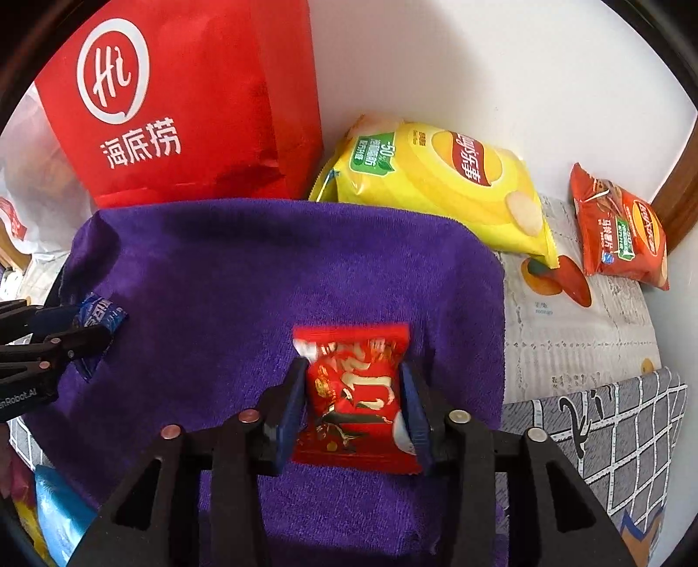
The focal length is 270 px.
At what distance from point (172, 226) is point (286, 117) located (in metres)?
0.12

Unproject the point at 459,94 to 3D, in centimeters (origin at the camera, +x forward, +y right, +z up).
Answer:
(16.9, 9.1, 17.3)

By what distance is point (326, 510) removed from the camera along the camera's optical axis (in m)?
0.09

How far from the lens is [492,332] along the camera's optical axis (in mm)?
119

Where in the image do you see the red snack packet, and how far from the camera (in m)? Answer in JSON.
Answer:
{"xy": [355, 393], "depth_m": 0.095}

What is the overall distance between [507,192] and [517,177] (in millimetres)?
27

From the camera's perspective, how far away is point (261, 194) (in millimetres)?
156

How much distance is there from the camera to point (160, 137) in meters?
0.11

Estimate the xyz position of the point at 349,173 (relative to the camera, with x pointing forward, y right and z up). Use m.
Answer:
(0.157, -0.003, 0.077)

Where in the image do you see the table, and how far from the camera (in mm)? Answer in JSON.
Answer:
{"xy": [567, 349], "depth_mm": 141}

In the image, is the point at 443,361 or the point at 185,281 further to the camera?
the point at 185,281

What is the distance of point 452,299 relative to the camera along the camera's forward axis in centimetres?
13.4

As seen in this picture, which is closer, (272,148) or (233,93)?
(233,93)

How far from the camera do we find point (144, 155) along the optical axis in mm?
124

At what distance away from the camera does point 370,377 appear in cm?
9.9

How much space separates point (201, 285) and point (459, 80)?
0.26 meters

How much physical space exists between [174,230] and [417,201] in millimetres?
176

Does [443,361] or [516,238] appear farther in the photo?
[516,238]

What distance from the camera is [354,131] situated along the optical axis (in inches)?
7.02
